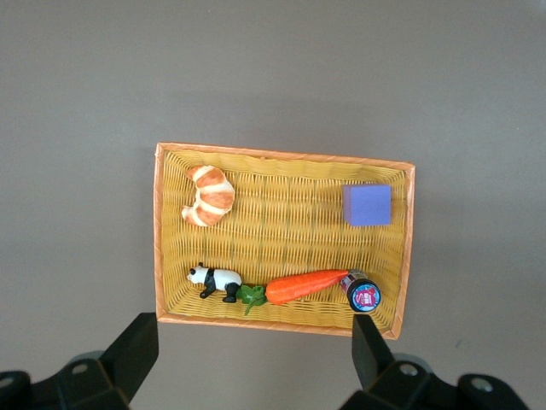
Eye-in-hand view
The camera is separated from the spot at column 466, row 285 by 0.59 m.
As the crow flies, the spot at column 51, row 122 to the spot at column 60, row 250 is 0.22 m.
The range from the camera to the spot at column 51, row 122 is 0.55 m.
